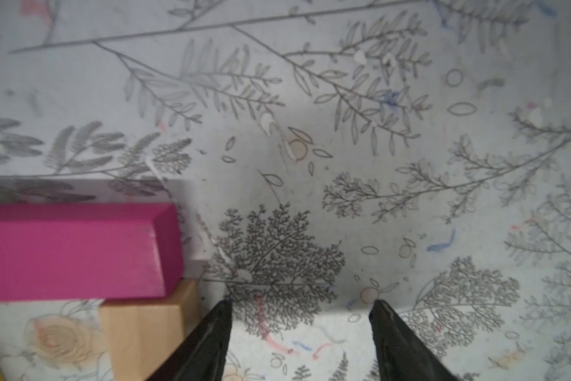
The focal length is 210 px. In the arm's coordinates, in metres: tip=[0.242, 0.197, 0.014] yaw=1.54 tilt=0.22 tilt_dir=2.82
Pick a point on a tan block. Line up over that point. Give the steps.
Tan block: at (147, 327)
Going straight down, the gripper lands at: (302, 304)
Gap right in the image ≈ -0.060 m
Gap up in the image ≈ 0.006 m (measured parallel to the ground, though from here the point appears below the landing spot)
Image right, in the arm's axes = (cos(yaw), sin(yaw)) = (cos(1.54), sin(1.54)) = (0.031, 1.000)
Image up, in the arm's axes = (-sin(yaw), cos(yaw)) = (-1.000, 0.031)
Move = gap right * image right + gap up * image up = -0.060 * (0.031, 1.000) + 0.006 * (-1.000, 0.031) = (-0.008, -0.060) m
New position = tip + move = (0.242, 0.197) + (-0.008, -0.060) = (0.234, 0.137) m
Length of the move = sqrt((-0.008)^2 + (-0.060)^2) = 0.061 m
Lined up already (within 0.02 m)? 0.061 >= 0.02, so no
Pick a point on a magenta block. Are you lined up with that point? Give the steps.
Magenta block: at (77, 250)
Going straight down, the gripper lands at: (302, 304)
Gap right in the image ≈ -0.075 m
Gap up in the image ≈ 0.037 m
Image right, in the arm's axes = (cos(yaw), sin(yaw)) = (cos(1.54), sin(1.54)) = (0.031, 1.000)
Image up, in the arm's axes = (-sin(yaw), cos(yaw)) = (-1.000, 0.031)
Move = gap right * image right + gap up * image up = -0.075 * (0.031, 1.000) + 0.037 * (-1.000, 0.031) = (-0.039, -0.074) m
New position = tip + move = (0.242, 0.197) + (-0.039, -0.074) = (0.203, 0.123) m
Length of the move = sqrt((-0.039)^2 + (-0.074)^2) = 0.084 m
Lined up (within 0.02 m)? 0.084 >= 0.02, so no
